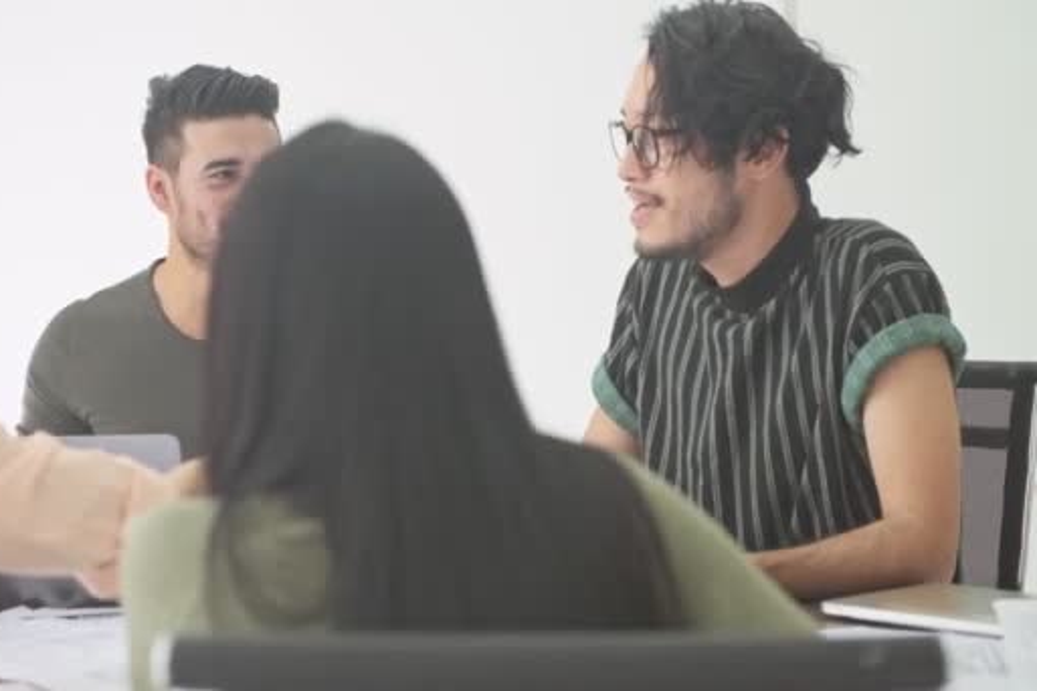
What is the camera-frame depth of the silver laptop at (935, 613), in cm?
239.8
